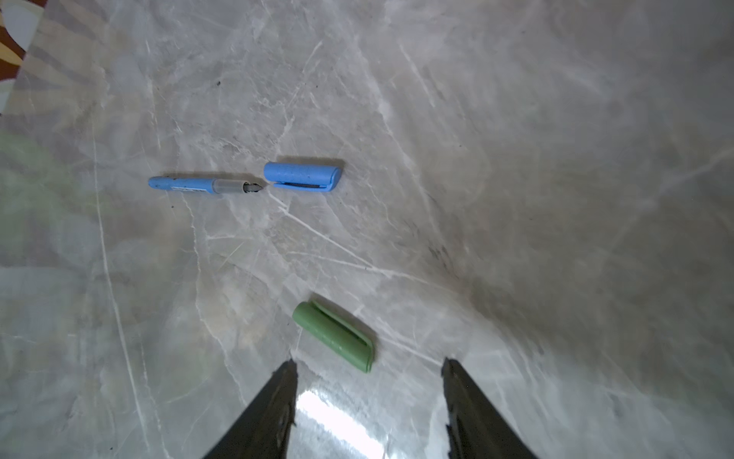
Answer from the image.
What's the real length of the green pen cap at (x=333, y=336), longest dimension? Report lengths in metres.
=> 0.057 m
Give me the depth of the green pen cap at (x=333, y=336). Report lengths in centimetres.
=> 15.9 cm
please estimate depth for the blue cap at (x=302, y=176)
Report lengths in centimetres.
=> 17.9 cm
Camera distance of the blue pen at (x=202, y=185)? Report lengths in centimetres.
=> 20.8 cm
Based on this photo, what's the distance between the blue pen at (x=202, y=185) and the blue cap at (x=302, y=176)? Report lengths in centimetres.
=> 9.3 cm
